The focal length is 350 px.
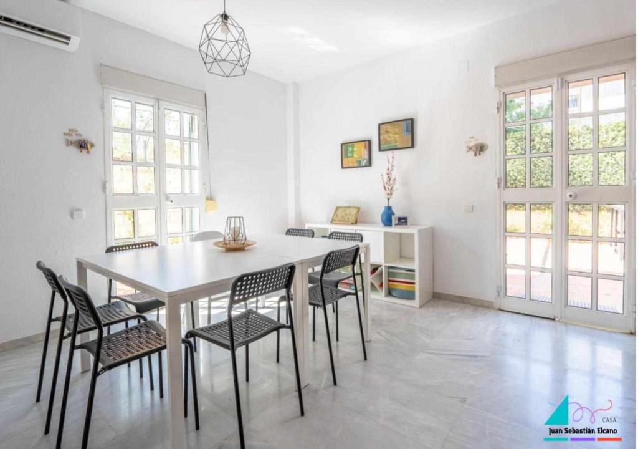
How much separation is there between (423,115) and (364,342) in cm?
269

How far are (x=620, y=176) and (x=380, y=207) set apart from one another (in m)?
2.35

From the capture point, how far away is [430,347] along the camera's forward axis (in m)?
2.81

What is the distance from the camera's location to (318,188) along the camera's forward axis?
5145 mm

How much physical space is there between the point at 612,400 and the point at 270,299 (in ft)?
10.1

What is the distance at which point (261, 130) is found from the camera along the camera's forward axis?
4.89 meters

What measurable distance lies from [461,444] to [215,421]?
4.17 feet

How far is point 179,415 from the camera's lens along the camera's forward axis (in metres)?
1.57

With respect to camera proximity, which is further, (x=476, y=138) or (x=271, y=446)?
(x=476, y=138)

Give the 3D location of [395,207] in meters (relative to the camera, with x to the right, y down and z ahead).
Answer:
(0.96, -0.21, 4.40)

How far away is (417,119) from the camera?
164 inches

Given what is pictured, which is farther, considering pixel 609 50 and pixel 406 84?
pixel 406 84

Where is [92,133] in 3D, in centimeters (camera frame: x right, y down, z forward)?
(-211, -85, 329)

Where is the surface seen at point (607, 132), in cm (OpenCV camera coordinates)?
(250, -80, 306)

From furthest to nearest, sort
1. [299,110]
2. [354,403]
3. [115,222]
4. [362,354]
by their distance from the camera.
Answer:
[299,110] > [115,222] > [362,354] > [354,403]

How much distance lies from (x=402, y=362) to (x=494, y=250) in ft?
5.95

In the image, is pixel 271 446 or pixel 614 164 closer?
pixel 271 446

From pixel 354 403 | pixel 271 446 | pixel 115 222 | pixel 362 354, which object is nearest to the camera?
pixel 271 446

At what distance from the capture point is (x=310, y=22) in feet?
11.5

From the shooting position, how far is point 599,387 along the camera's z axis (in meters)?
2.19

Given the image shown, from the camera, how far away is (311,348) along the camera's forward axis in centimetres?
282

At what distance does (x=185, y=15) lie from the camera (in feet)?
10.9

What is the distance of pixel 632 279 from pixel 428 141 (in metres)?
2.27
